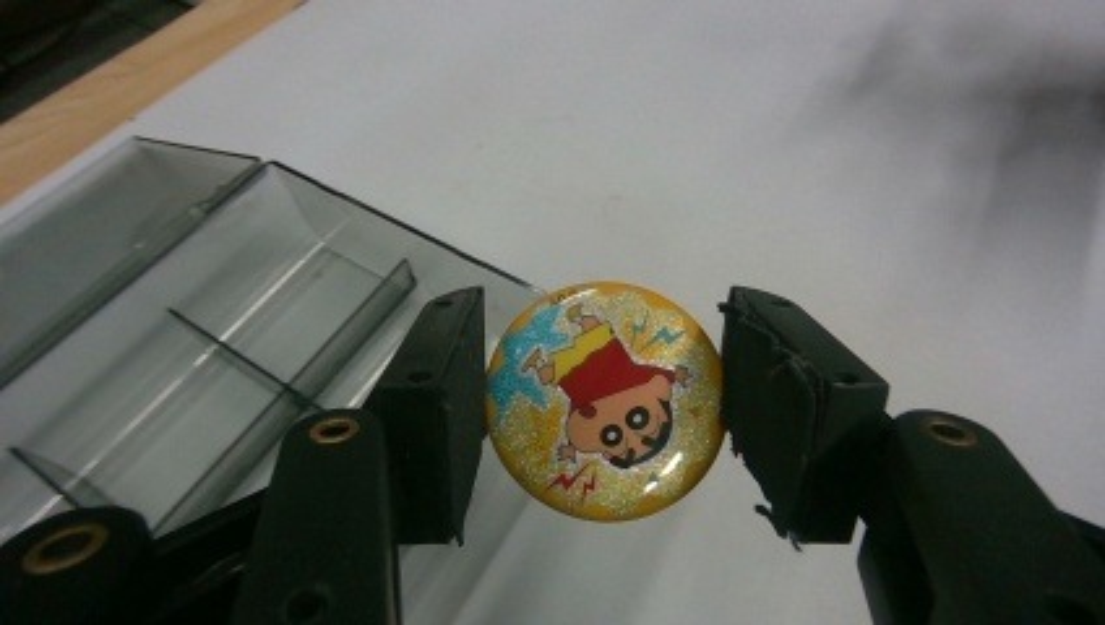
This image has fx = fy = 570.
the round cartoon badge located at x=603, y=371_width = 4 centimeters.
the round cartoon badge located at x=603, y=371 z-depth = 9 centimeters.
